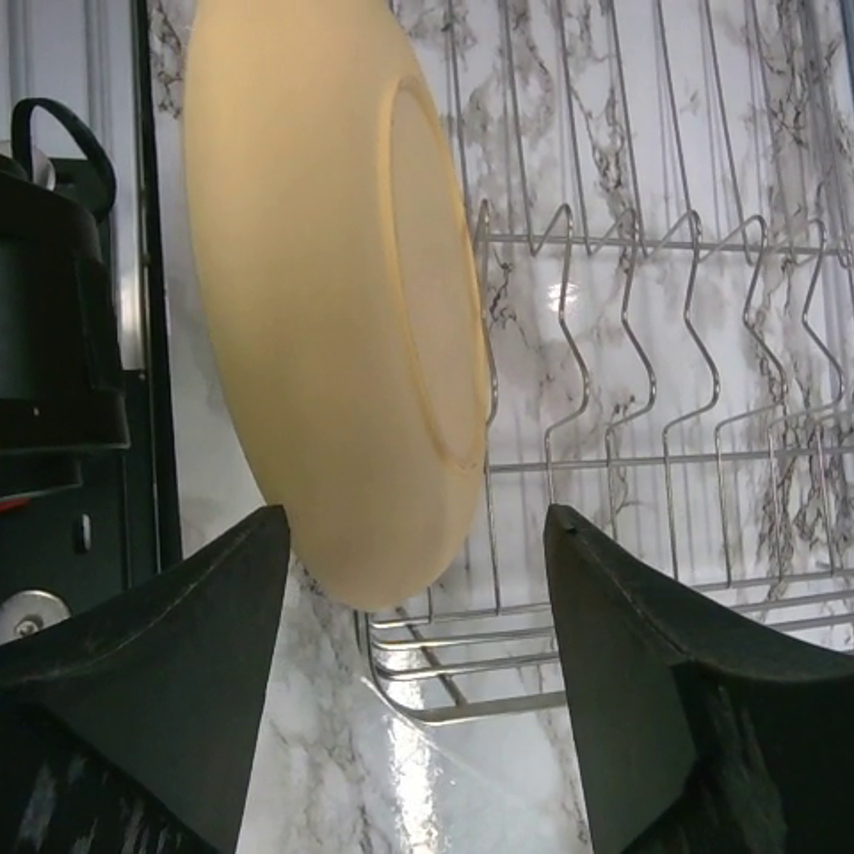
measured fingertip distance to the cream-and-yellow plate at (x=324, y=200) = 69 millimetres
